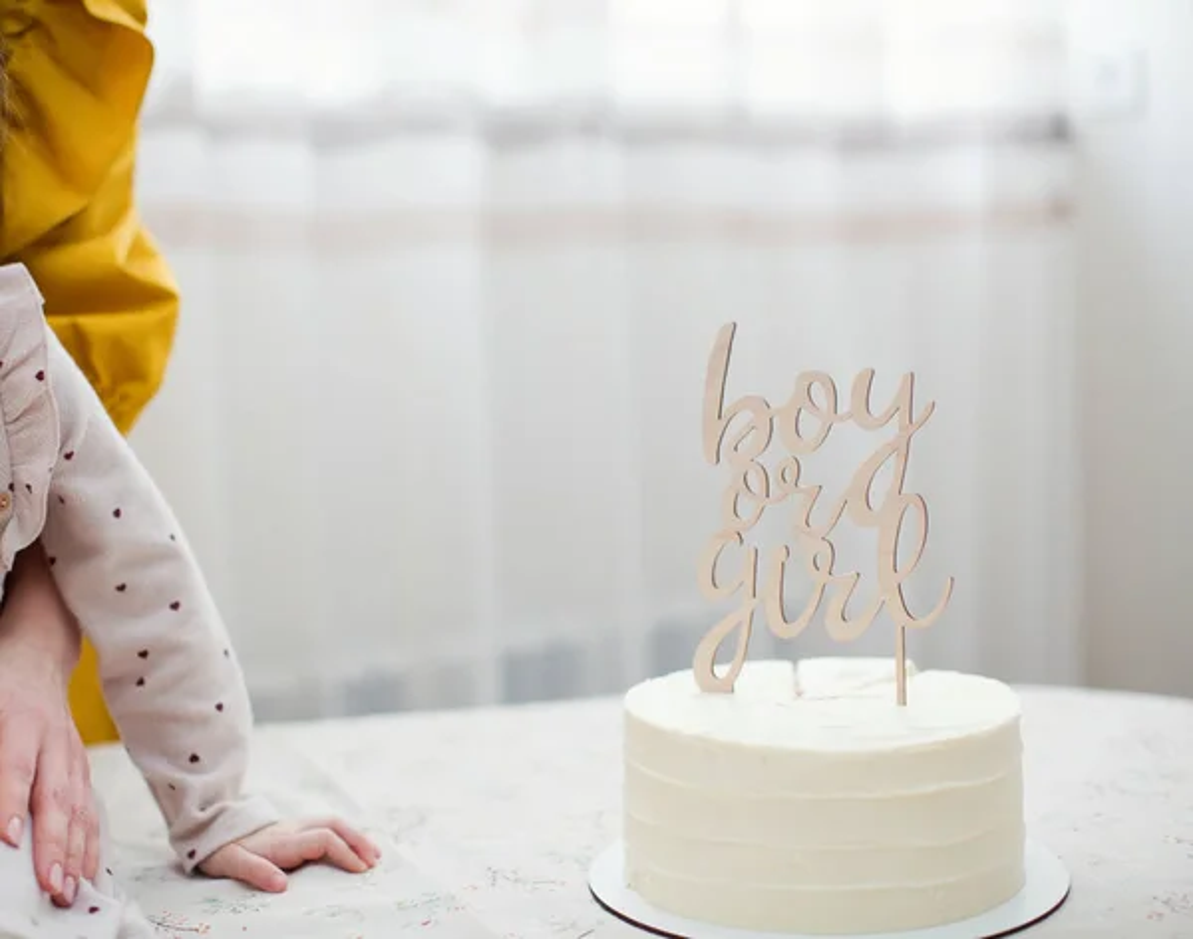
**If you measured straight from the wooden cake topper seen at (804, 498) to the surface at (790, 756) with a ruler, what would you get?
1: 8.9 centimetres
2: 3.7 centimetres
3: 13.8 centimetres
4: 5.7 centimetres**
3

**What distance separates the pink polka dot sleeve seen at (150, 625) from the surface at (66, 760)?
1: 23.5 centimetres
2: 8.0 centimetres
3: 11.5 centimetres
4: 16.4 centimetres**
2

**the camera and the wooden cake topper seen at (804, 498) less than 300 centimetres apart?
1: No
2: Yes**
2

